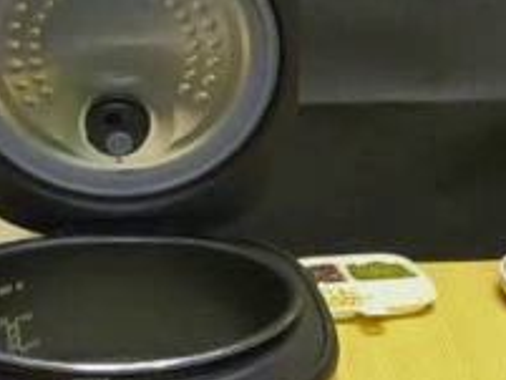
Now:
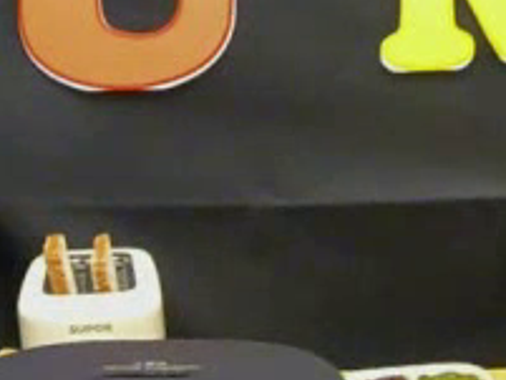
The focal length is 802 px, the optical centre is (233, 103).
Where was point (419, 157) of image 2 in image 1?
[340, 62]
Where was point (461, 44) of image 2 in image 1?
out of view
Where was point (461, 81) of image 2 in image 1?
out of view
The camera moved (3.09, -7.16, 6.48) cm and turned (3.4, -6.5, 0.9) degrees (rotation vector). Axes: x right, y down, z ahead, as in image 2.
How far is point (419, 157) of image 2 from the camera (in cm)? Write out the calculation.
Same point in image 1: (340, 62)
Lens distortion: too large to triangulate
Depth by eye ≈ 95.4 cm
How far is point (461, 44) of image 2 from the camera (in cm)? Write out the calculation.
Same point in image 1: out of view, so can't triangulate
Depth by eye ≈ 95.1 cm
